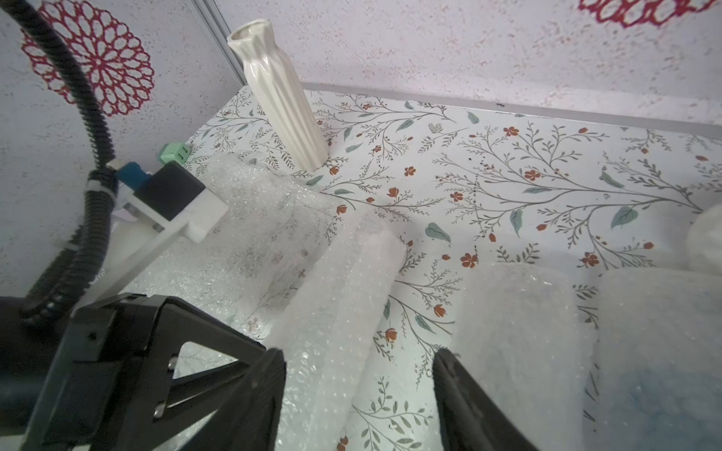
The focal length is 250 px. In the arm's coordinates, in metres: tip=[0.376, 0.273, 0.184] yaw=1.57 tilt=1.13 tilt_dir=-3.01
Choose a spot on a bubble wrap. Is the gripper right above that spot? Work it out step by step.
Bubble wrap: pixel (655, 426)
Spot straight below the gripper: (407, 399)
Error right in the image ≈ 0.145 m
Error up in the image ≈ -0.016 m
Image right, in the arm's axes = (cos(yaw), sin(yaw)) = (cos(1.57), sin(1.57)) = (0.001, 1.000)
Image up, in the arm's axes = (-sin(yaw), cos(yaw)) = (-1.000, 0.001)
Move = error right × image right + error up × image up = 0.145 × (0.001, 1.000) + (-0.016) × (-1.000, 0.001) = (0.016, 0.145) m
Goal = tip + move = (0.376, 0.273) + (0.016, 0.145) = (0.392, 0.418) m
Length of the move = √(0.016² + 0.145²) = 0.146 m
Lined up (within 0.02 m)? 0.146 ≥ 0.02, so no
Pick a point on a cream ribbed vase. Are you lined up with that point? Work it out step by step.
Cream ribbed vase: pixel (272, 77)
Spot straight below the gripper: (407, 399)
Error right in the image ≈ -0.109 m
Error up in the image ≈ 0.284 m
Image right, in the arm's axes = (cos(yaw), sin(yaw)) = (cos(1.57), sin(1.57)) = (0.001, 1.000)
Image up, in the arm's axes = (-sin(yaw), cos(yaw)) = (-1.000, 0.001)
Move = error right × image right + error up × image up = -0.109 × (0.001, 1.000) + 0.284 × (-1.000, 0.001) = (-0.284, -0.109) m
Goal = tip + move = (0.376, 0.273) + (-0.284, -0.109) = (0.092, 0.164) m
Length of the move = √((-0.284)² + (-0.109)²) = 0.304 m
Lined up (within 0.02 m)? 0.304 ≥ 0.02, so no
